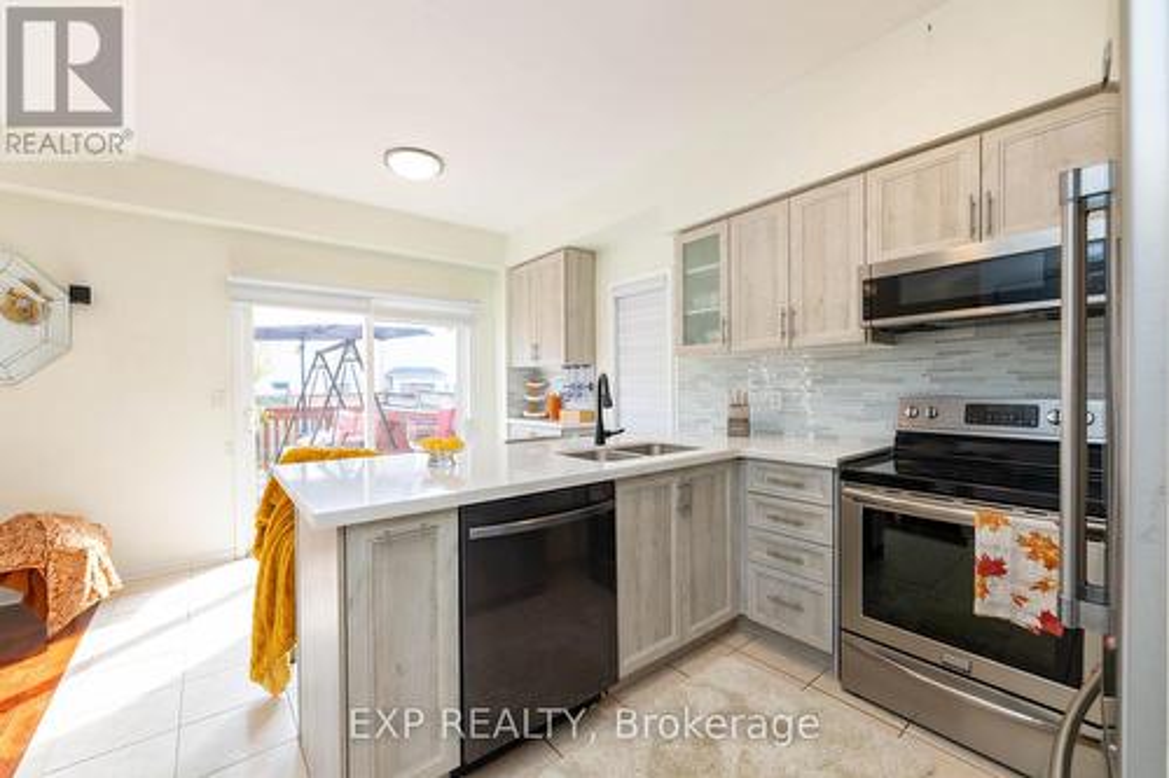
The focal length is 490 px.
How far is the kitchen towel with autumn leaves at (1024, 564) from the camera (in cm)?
144.3
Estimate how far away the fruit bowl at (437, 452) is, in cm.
179.6
